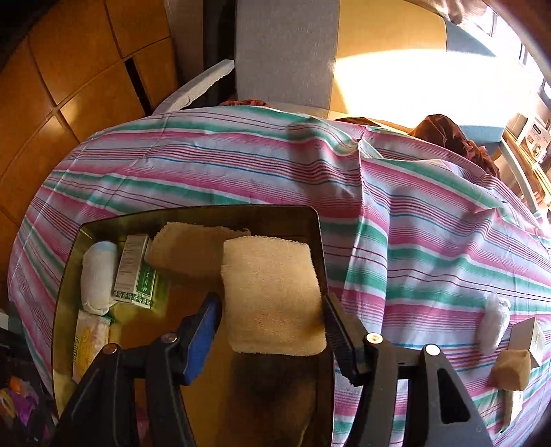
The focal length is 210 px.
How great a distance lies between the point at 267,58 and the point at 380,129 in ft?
1.782

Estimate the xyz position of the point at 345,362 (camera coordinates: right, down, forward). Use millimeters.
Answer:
(31, 51, 73)

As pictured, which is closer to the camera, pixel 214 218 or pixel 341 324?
pixel 341 324

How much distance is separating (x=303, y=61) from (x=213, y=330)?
31.88 inches

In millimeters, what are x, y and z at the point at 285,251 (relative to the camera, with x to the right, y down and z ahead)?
(10, 8, 136)

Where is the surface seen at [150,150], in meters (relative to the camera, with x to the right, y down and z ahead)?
(-0.210, -0.157, 0.302)

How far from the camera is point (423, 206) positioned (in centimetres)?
21.7

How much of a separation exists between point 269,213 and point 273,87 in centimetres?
73.2

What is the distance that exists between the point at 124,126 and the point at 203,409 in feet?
1.793

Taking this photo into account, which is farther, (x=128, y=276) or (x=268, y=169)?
(x=268, y=169)

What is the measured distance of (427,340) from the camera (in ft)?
0.482

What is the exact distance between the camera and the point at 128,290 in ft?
0.533

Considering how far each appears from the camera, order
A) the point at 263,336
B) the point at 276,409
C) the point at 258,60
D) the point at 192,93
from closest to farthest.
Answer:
the point at 263,336 < the point at 276,409 < the point at 192,93 < the point at 258,60

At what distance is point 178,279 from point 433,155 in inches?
16.58

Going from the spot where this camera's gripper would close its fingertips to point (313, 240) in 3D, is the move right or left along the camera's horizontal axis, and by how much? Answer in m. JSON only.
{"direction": "right", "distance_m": 0.031}

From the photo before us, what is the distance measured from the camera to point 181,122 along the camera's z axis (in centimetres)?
31.0

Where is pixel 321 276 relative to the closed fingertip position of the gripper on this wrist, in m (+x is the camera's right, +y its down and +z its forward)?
(0.032, -0.012, 0.008)

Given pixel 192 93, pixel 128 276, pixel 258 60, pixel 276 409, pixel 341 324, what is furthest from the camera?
pixel 258 60

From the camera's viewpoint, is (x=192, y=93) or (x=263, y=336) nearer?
(x=263, y=336)

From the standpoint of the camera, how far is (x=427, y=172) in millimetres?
218

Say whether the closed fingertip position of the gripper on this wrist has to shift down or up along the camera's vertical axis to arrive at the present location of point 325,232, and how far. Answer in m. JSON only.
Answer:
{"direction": "up", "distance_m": 0.044}

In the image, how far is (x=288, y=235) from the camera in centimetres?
18.9

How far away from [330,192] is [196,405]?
25.2 centimetres

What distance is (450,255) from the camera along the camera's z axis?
0.602 feet

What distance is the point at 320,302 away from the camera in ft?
0.392

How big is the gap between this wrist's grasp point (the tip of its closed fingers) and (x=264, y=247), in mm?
33

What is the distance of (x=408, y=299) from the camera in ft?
0.556
